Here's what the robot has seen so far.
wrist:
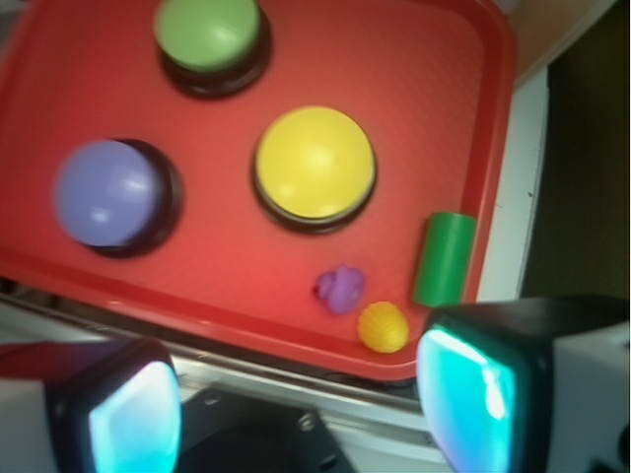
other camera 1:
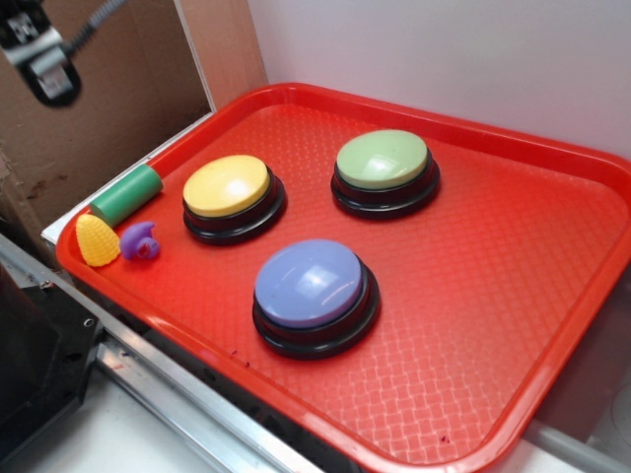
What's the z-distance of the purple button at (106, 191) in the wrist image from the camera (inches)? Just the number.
7.9
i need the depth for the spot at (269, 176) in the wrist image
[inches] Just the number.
8.0
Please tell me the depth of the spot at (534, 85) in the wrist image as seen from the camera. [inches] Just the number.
9.6
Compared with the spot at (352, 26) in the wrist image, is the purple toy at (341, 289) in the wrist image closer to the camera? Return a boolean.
true
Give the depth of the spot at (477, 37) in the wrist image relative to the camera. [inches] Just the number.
9.6
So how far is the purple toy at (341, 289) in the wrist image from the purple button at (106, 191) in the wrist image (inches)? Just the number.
6.3
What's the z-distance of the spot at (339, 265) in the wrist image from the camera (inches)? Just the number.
9.0
